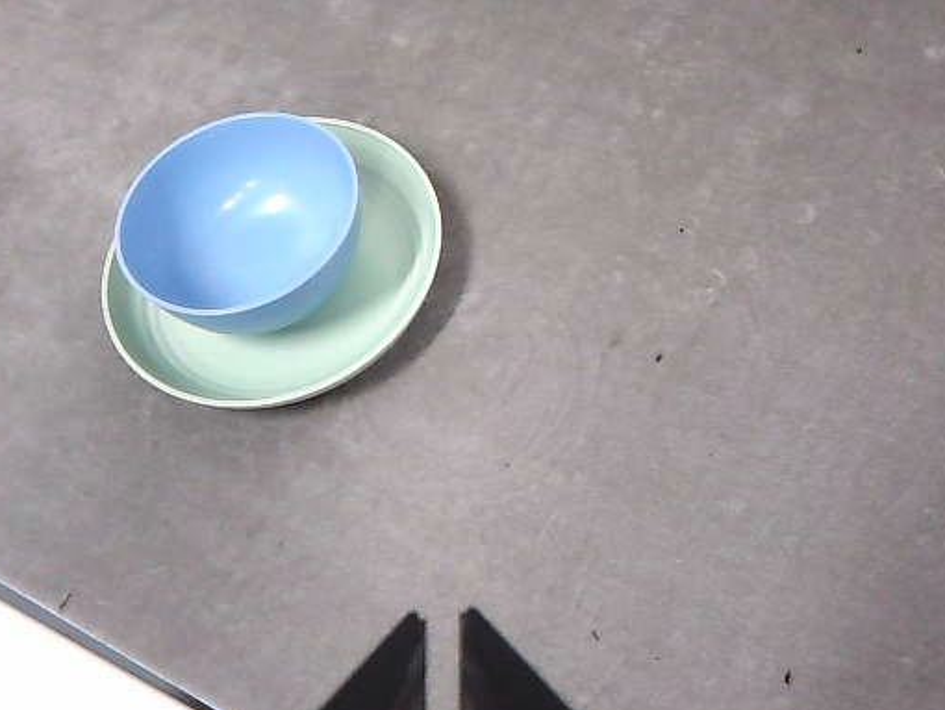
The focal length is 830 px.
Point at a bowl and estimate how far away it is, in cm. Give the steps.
Pixel: (236, 227)
Opposite edges: (117, 223), (356, 223)
Apparent size = 356 − 117 = 239 px
Real size ≈ 13.3 cm
Distance = focal length × real size ÷ apparent size = 830 × 13.3 ÷ 239 = 46.2 cm
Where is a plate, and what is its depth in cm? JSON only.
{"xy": [299, 362], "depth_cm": 45.4}
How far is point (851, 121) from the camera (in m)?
0.474
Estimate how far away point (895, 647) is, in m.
0.355
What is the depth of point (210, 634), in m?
0.408
